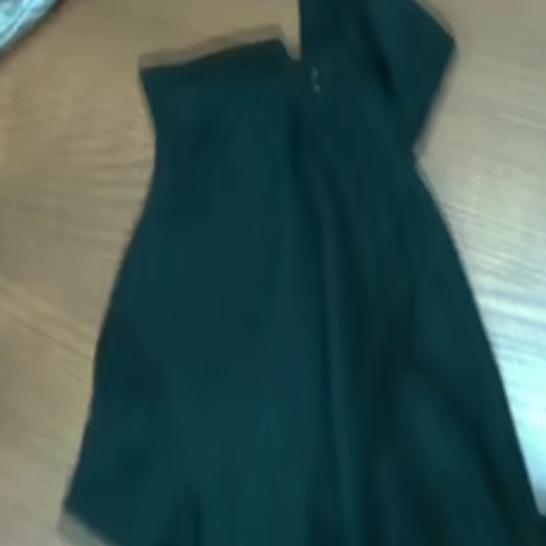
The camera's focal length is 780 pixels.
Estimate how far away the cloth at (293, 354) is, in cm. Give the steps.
Physical size ≈ 22.2 cm
Endpoints: (90, 412), (472, 304)
Size in pixels = sqrt((472 - 90)^2 + (412 - 304)^2) = 397 px
Depth = focal length * physical size / size in pixels = 780 * 22.2 / 397 = 43.6 cm
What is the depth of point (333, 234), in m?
0.44
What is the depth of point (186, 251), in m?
0.47
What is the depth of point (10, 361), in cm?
47.7
